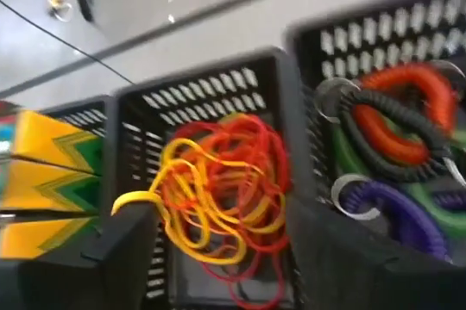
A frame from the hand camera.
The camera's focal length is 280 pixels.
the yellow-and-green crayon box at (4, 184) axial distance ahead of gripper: 0.028 meters
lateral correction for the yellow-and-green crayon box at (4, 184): left
